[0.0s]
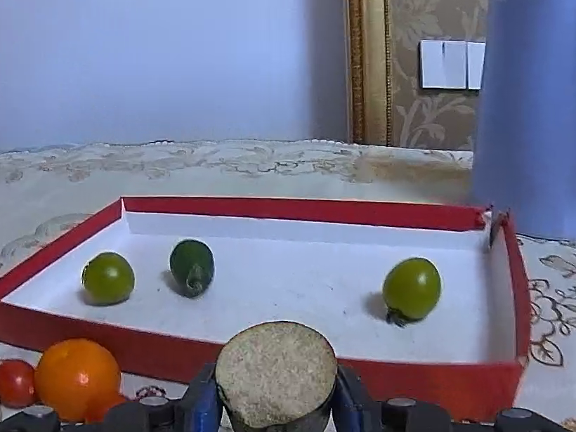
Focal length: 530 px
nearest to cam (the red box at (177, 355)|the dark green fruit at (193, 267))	the red box
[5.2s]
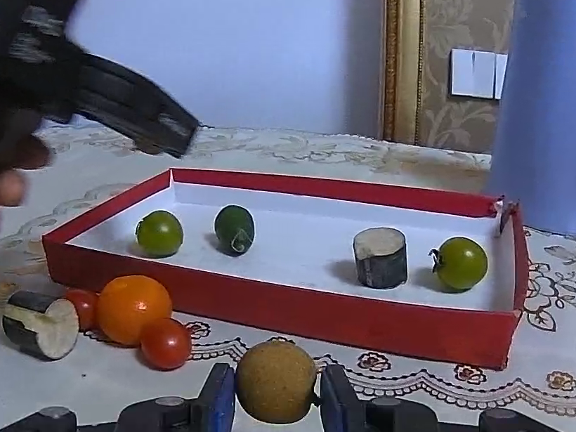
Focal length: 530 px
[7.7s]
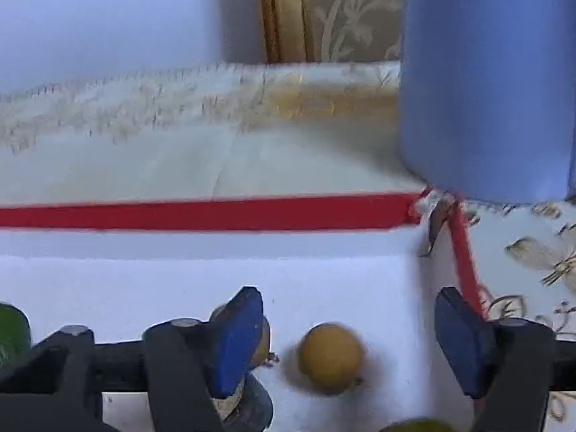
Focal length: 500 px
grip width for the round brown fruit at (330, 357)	28 mm
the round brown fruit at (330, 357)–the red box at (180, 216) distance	120 mm
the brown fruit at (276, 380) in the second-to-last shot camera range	126 mm
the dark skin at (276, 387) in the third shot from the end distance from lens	125 mm
